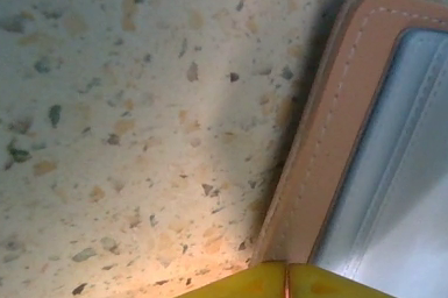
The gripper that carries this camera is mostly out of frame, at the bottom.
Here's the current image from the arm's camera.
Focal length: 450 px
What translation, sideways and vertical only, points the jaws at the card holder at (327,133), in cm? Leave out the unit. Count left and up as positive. (-1, +3)
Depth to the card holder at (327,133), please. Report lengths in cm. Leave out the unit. 8
